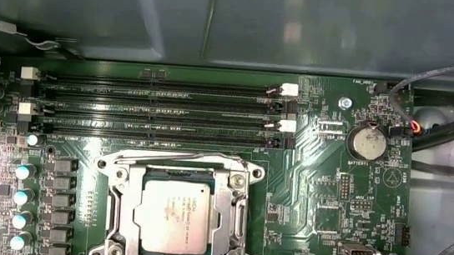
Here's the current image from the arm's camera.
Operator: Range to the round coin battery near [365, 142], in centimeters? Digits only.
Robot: 19.7
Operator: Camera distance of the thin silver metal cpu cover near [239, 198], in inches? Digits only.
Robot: 7.7
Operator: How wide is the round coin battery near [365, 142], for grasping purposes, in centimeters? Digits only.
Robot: 2.3
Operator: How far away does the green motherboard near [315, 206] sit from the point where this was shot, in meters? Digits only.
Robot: 0.202
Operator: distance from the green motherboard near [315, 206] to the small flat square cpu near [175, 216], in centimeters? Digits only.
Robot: 8.6
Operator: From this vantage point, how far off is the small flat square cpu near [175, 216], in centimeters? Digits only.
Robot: 19.2
